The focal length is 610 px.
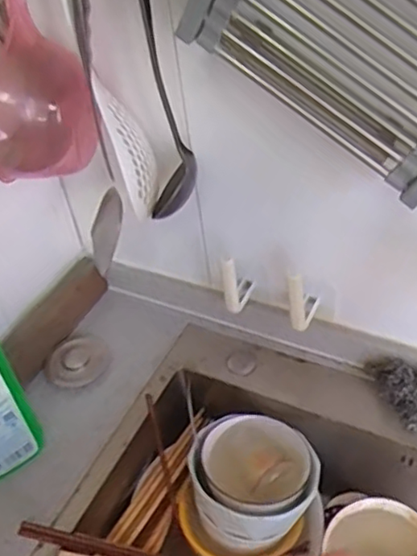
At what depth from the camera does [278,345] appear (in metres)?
0.791

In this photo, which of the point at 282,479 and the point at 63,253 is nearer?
the point at 282,479

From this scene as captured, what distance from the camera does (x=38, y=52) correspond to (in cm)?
69.8

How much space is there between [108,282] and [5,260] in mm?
154

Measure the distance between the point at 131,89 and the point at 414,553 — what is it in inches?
24.26

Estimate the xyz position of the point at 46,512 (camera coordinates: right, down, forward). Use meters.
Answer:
(-0.172, 0.249, 0.662)

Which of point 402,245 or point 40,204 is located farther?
point 40,204

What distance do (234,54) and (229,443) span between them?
0.447 m

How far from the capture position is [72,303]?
80.0 centimetres

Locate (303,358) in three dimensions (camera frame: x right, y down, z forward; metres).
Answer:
(0.122, 0.103, 0.784)

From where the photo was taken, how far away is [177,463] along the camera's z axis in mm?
774

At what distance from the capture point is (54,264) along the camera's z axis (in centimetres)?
85.3

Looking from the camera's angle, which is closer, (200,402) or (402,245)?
(402,245)

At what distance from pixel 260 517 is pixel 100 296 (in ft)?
1.245

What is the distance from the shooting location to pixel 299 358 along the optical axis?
78.6 centimetres

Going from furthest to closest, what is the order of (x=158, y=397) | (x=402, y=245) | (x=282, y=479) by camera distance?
(x=158, y=397), (x=282, y=479), (x=402, y=245)

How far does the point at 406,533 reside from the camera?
688mm

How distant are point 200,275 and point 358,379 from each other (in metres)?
0.246

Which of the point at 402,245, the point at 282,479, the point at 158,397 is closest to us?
the point at 402,245

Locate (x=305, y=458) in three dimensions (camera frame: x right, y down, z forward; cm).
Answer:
(11.2, 20.8, 71.5)

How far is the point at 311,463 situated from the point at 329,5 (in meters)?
0.495

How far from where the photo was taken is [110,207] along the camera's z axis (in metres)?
0.705

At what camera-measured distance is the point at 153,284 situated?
863 mm
